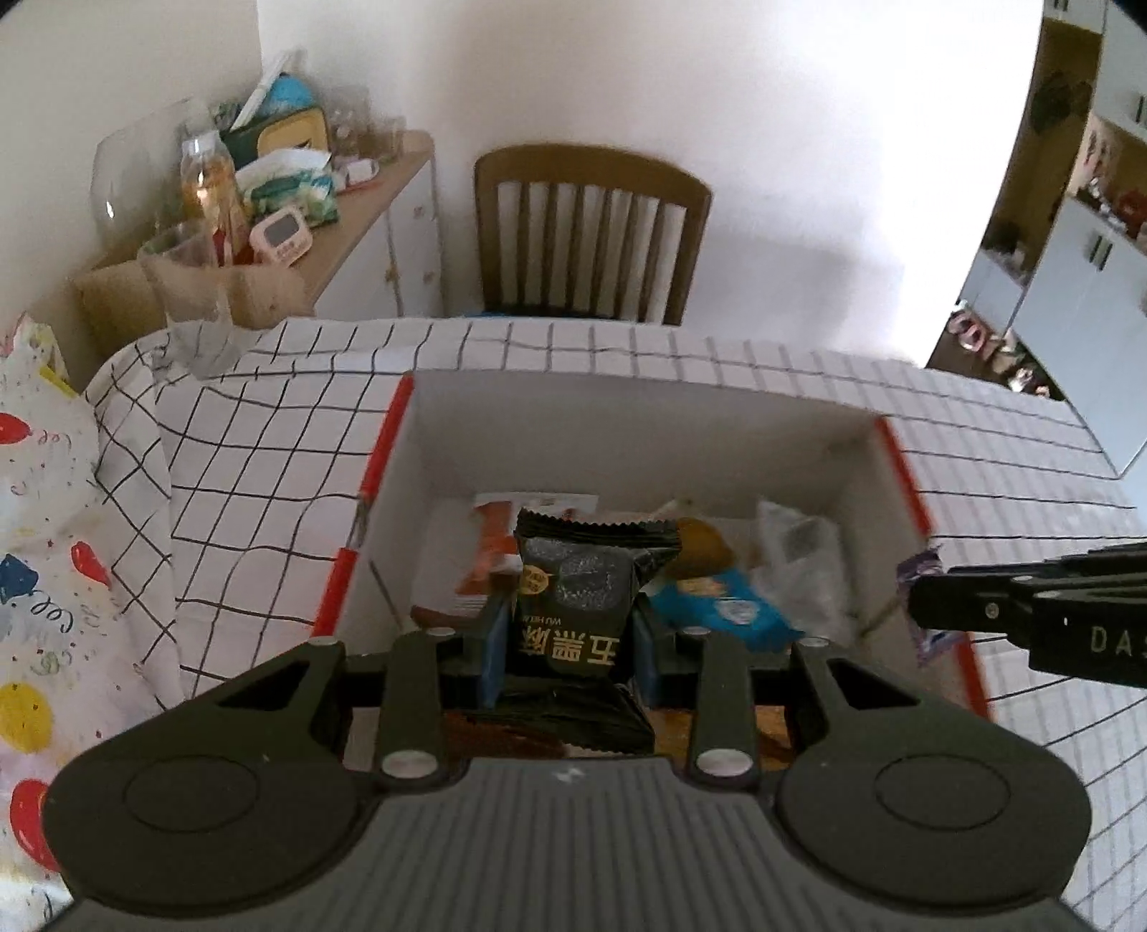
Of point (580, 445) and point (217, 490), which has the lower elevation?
point (217, 490)
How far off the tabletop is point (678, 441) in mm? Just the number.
65
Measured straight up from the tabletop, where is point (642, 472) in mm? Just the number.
39
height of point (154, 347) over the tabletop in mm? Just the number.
45
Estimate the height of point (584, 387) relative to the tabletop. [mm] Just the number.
95
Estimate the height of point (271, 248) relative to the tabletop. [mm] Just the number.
56
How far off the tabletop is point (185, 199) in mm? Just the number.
141
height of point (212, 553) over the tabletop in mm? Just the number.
0
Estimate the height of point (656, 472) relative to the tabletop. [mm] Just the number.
40
